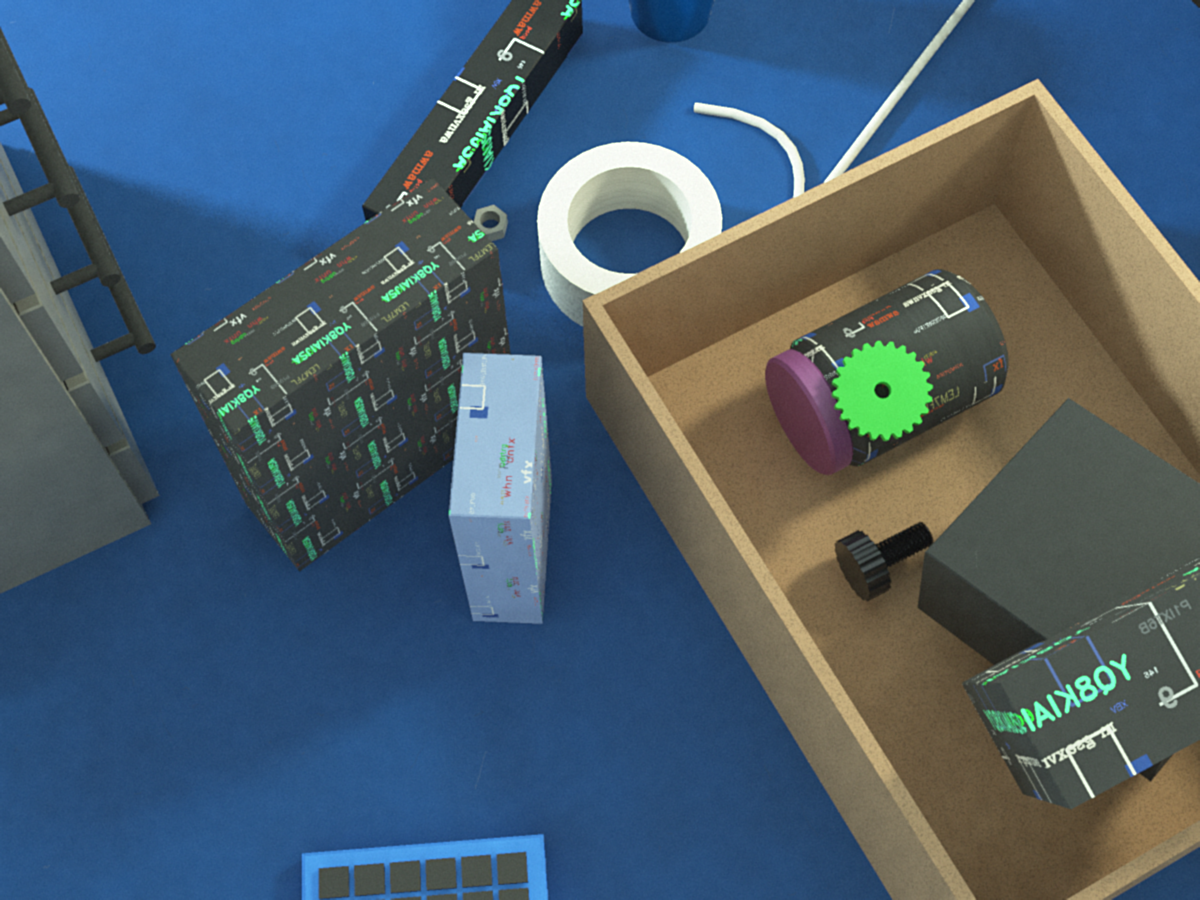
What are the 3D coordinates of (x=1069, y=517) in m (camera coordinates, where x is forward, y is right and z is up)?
(0.912, 0.244, -0.035)

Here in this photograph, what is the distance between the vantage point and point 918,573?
101.6 centimetres

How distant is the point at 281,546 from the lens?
1.02m

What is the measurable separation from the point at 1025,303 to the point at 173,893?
2.002ft

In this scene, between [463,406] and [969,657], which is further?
[969,657]

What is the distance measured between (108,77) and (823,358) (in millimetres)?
526

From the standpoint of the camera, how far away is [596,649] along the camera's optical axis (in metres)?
1.00

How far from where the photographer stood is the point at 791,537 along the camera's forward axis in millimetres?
1025

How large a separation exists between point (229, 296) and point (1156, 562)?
575 mm

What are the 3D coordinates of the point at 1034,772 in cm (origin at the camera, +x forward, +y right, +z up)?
(82.1, 20.3, -15.1)

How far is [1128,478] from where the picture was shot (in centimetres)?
92.0

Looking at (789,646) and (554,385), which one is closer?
(789,646)

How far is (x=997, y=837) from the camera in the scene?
0.95 meters

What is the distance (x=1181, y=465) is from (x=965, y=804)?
0.816ft

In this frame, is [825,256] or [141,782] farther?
[825,256]

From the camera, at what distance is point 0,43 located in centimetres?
82.4

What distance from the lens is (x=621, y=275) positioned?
1.05 metres
